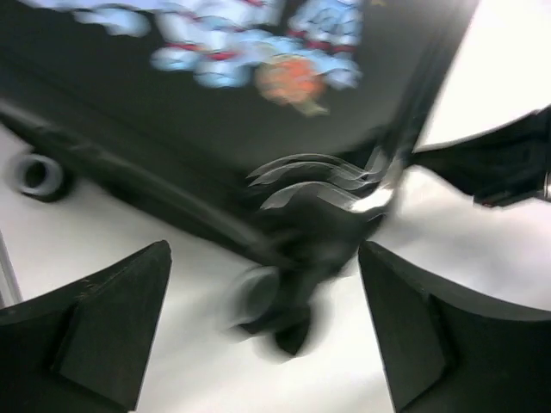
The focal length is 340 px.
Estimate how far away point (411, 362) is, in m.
0.094
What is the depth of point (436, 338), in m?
0.078
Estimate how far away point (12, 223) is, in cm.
40.7
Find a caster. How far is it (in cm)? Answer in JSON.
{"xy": [39, 178], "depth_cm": 41.9}
